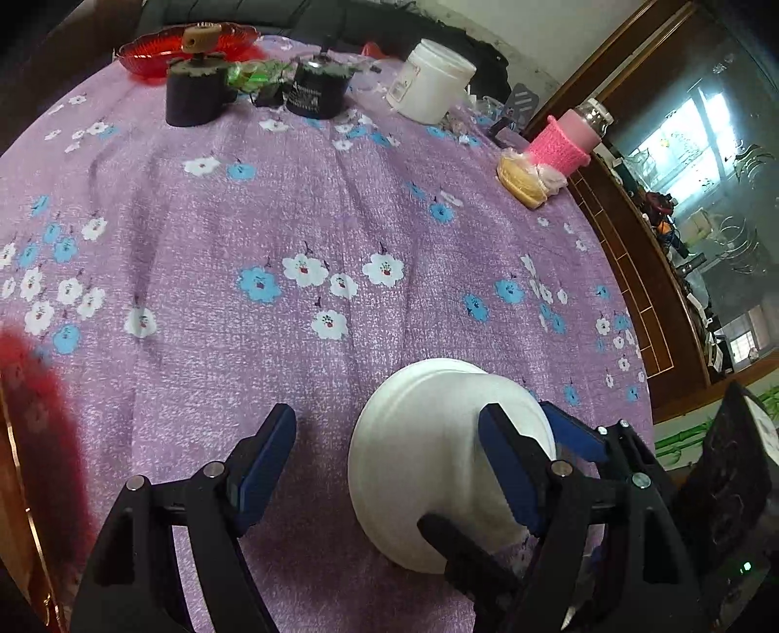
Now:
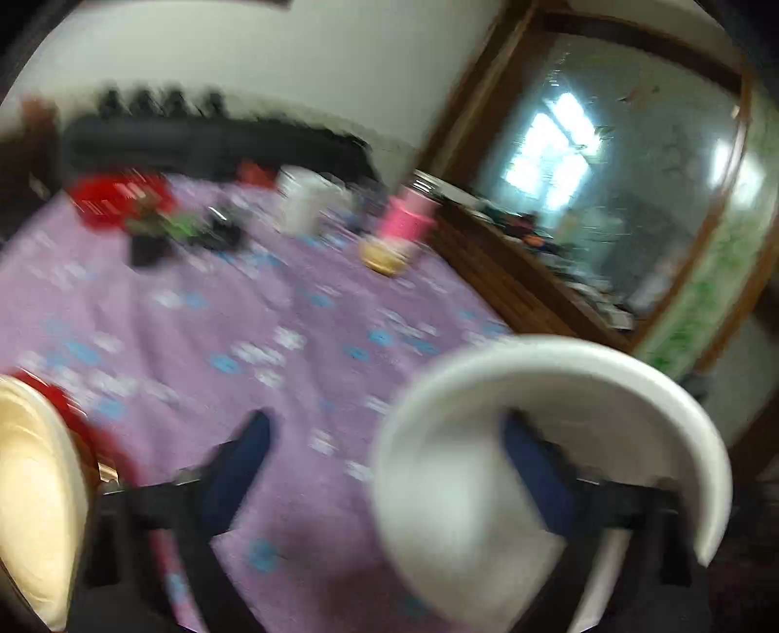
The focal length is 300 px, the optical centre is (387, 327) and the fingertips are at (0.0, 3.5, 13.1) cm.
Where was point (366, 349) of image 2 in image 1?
[486, 303]
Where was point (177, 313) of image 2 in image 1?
[207, 185]
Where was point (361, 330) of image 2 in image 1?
[485, 272]
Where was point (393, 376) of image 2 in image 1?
[511, 354]
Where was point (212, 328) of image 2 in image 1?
[253, 215]
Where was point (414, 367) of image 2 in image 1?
[536, 347]
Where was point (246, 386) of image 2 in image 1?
[282, 333]
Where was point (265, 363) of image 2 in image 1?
[325, 294]
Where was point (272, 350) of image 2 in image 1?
[343, 275]
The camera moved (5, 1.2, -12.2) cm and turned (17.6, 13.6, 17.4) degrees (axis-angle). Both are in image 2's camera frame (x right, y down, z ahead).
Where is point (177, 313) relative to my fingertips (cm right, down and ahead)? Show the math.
Match in image 1: (207, 185)
Lens distortion: too large to triangulate
Estimated depth ≈ 25.9 cm
Right of the camera ≈ -22.1 cm
Down from the camera ≈ -1.5 cm
From the fingertips = (right, down, depth) - fingertips = (-22.1, -1.5, 25.9) - (0.0, 3.5, 13.1) = (-22.1, -5.0, 12.8) cm
Would closing now pinch that exact spot? no
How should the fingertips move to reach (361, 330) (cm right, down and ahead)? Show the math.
Match in image 1: (485, 272)
Lens distortion: too large to triangulate
Estimated depth ≈ 37.3 cm
Right of the camera = (x - centre x) × depth / focal length = (361 - 387) × 37.3 / 300 = -3.2 cm
Down from the camera = (y - centre y) × depth / focal length = (330 - 327) × 37.3 / 300 = 0.4 cm
From the fingertips = (right, down, depth) - fingertips = (-3.2, 0.4, 37.3) - (0.0, 3.5, 13.1) = (-3.2, -3.1, 24.2) cm
Would closing now pinch that exact spot? no
